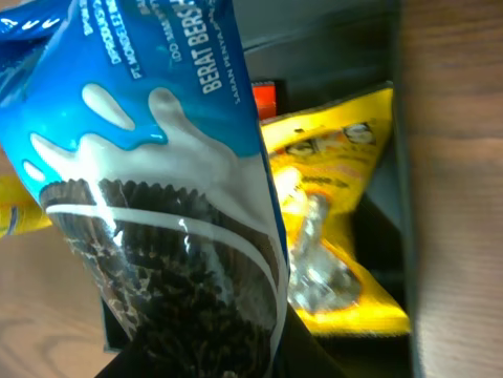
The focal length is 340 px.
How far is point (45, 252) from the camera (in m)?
0.37
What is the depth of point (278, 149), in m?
0.21
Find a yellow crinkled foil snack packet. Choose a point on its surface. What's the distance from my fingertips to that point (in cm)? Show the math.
Where the fingertips would meet: at (221, 312), depth ≈ 9.5 cm
Yellow crinkled foil snack packet: at (326, 142), depth ≈ 20.2 cm
Forward = object depth - fingertip depth = 20.2 - 9.5 = 10.7 cm
Right of the fingertips ≈ 6.2 cm
Down from the fingertips ≈ -6.1 cm
Straight-line distance = √(forward² + right² + down²) = √(10.7² + 6.2² + (-6.1)²) = 13.8 cm
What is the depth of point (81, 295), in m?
0.36
